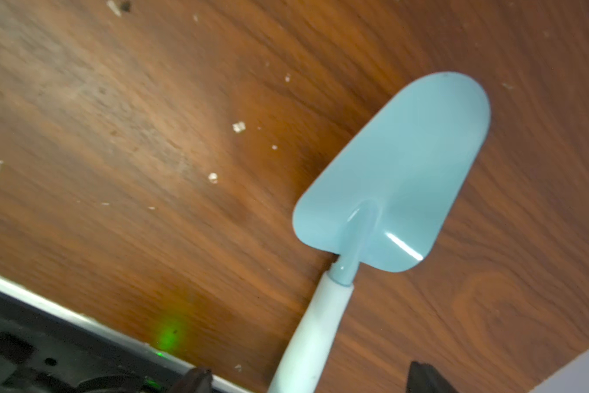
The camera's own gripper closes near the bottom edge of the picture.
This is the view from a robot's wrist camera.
fingertip-to-aqua trowel at <397, 172> lateral offset: 1.7 inches right
up-down alignment to the aqua trowel at <397, 172>, tool frame: 1.8 inches up
fingertips to the aqua trowel at <397, 172> along approach axis: 2.5 inches
